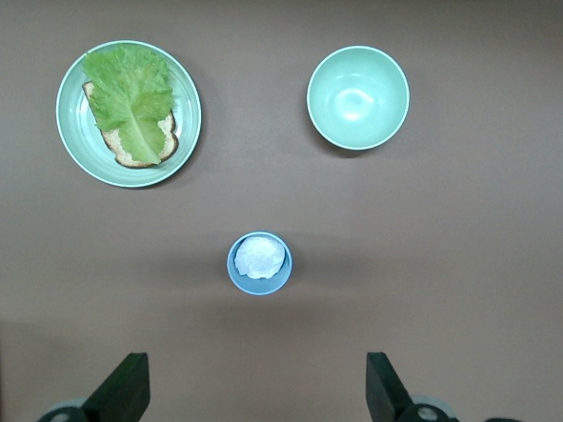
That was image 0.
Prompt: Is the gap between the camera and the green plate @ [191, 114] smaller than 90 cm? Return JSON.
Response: {"estimate": true}

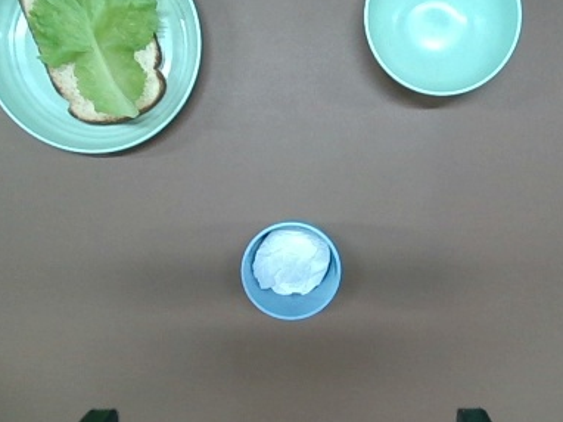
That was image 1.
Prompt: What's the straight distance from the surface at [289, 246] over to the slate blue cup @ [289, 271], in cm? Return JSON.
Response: {"estimate_cm": 2.2}

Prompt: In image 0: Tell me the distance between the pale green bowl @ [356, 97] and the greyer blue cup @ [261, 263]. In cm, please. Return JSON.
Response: {"estimate_cm": 26.9}

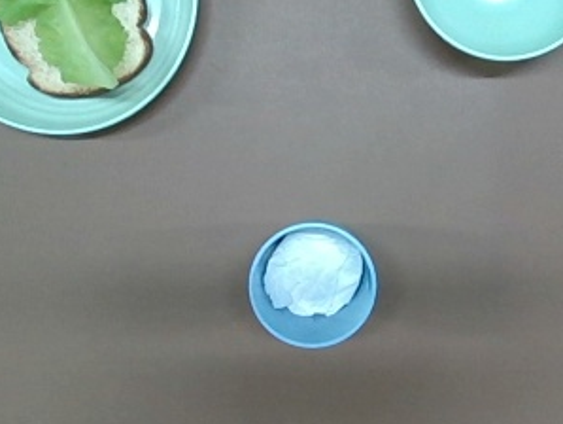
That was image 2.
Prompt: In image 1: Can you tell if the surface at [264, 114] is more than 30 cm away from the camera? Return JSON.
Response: {"estimate": true}

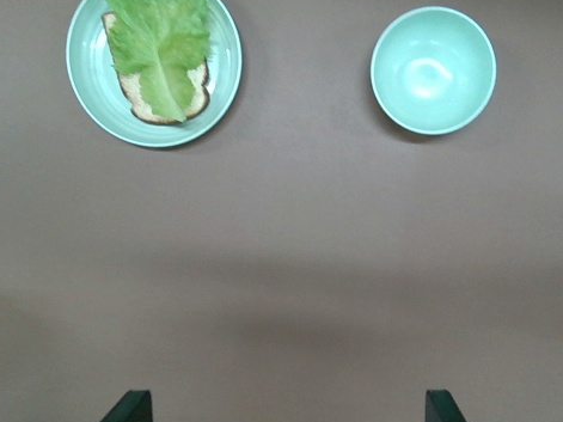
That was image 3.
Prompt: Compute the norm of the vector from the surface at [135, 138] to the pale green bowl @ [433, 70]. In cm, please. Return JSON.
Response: {"estimate_cm": 35.5}

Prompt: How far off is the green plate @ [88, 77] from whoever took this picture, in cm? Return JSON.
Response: {"estimate_cm": 56.1}

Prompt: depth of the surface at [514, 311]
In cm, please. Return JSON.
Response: {"estimate_cm": 55.3}

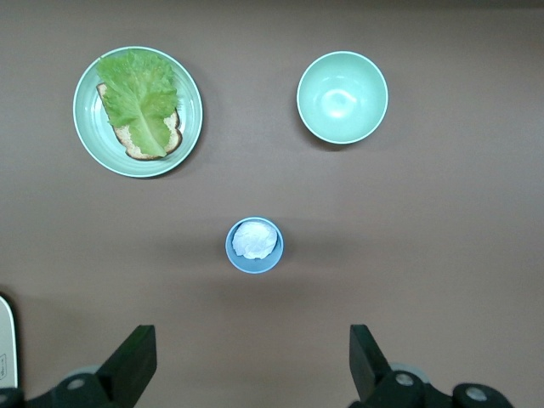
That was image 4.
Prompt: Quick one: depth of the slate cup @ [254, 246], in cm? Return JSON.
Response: {"estimate_cm": 50.6}

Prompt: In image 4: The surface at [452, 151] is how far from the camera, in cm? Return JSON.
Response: {"estimate_cm": 54.4}

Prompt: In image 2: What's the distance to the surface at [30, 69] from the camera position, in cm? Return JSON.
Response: {"estimate_cm": 54.3}

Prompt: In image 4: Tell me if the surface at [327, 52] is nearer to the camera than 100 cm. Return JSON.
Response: {"estimate": true}

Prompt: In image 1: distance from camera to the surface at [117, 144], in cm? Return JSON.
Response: {"estimate_cm": 53.7}

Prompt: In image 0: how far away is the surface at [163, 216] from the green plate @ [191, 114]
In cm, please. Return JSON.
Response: {"estimate_cm": 15.4}

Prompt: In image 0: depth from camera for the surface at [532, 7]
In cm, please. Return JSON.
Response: {"estimate_cm": 53.2}

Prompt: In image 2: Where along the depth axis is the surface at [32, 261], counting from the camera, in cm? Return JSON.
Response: {"estimate_cm": 57.4}

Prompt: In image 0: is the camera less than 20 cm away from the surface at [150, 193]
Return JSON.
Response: {"estimate": false}

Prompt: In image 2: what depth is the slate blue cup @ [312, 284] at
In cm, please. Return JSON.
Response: {"estimate_cm": 50.8}

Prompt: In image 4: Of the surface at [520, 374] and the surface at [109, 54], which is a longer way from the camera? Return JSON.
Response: {"estimate": "surface at [520, 374]"}

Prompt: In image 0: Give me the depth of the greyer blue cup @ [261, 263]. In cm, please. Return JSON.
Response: {"estimate_cm": 50.4}

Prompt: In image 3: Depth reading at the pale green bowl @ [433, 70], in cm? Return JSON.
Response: {"estimate_cm": 52.8}

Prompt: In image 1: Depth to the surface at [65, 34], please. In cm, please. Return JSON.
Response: {"estimate_cm": 52.0}

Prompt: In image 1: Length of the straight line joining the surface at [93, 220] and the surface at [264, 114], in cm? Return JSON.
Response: {"estimate_cm": 19.4}

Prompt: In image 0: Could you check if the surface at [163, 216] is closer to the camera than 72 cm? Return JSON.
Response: {"estimate": true}

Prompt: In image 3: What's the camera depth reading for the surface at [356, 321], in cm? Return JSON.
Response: {"estimate_cm": 57.0}

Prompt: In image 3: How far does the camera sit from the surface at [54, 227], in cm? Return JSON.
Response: {"estimate_cm": 59.4}

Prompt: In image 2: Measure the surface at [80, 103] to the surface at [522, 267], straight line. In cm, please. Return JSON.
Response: {"estimate_cm": 35.0}

